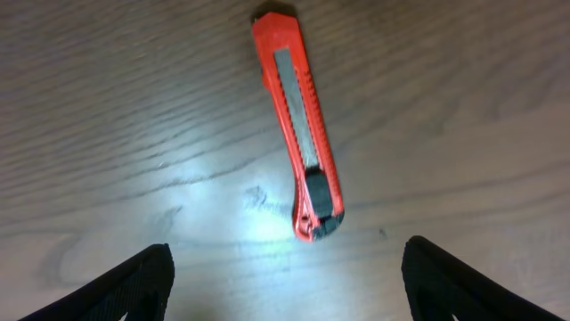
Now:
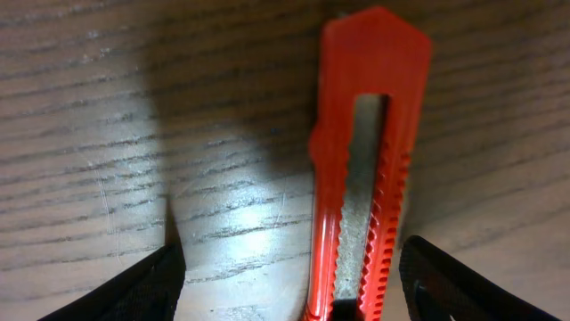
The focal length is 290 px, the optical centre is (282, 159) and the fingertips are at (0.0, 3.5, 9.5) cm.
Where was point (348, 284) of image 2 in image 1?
[310, 156]
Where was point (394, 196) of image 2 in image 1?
[310, 96]
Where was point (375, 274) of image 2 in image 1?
[319, 143]
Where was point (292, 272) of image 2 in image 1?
[276, 160]
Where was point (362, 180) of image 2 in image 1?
[293, 91]
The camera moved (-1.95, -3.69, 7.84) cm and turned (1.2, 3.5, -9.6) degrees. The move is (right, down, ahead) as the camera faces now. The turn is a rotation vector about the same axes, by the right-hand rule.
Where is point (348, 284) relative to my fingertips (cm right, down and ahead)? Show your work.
Match in image 1: (310, 156)
Lens distortion: small
With the camera's turn undone = (310, 156) rotated by (-1.2, -3.5, 9.6) degrees = (292, 165)
Shift in y = 165 - 284 = -119 px
Pixels from centre = 165 - 159 = 6 px
Depth = (focal length · move down - pixels from centre · move ahead) / shift = (290 · (-3.69) - 6 · 7.84) / (-119) = (-1070.1 - 47.04) / (-119) = -1117.14 / (-119) = 9.4 cm
Right of the camera = (x - centre x) · depth / focal length = (348 - 282) · 9.4 / 290 = 2.1 cm
Down from the camera = (y - centre y) · depth / focal length = (284 - 159) · 9.4 / 290 = 4.1 cm
From the fingertips = (right, down, depth) - fingertips = (2.1, 4.1, 9.4) - (0.0, 3.5, 9.5) = (2.1, 0.6, -0.1) cm
Between the fingers? maybe
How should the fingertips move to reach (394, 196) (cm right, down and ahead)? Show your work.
Match in image 1: (310, 96)
Lens distortion: small
With the camera's turn undone = (310, 96) rotated by (-1.2, -3.5, 9.6) degrees = (302, 107)
Shift in x = 302 - 394 = -92 px
Pixels from centre = 302 - 282 = 20 px
Depth = (focal length · move right - pixels from centre · move ahead) / shift = (290 · (-1.95) - 20 · 7.84) / (-92) = (-565.5 - 156.8) / (-92) = -722.3 / (-92) = 7.9 cm
Right of the camera = (x - centre x) · depth / focal length = (394 - 282) · 7.9 / 290 = 3.1 cm
Down from the camera = (y - centre y) · depth / focal length = (196 - 159) · 7.9 / 290 = 1.0 cm
From the fingertips = (right, down, depth) - fingertips = (3.1, 1.0, 7.9) - (0.0, 3.5, 9.5) = (3.1, -2.5, -1.6) cm
Between the fingers? no
